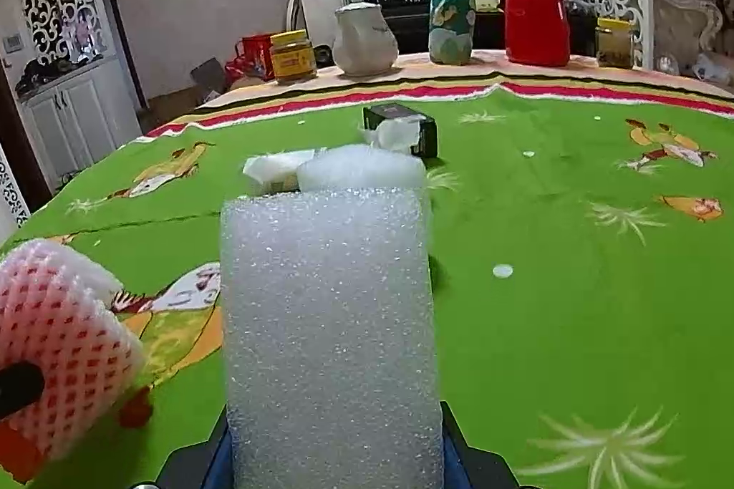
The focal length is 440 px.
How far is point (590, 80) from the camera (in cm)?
59.7
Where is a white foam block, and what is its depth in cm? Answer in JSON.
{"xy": [329, 311], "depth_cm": 10.3}
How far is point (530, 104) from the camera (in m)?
0.485
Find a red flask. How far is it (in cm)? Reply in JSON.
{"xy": [535, 17], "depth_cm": 65.4}
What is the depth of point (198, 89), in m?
3.668
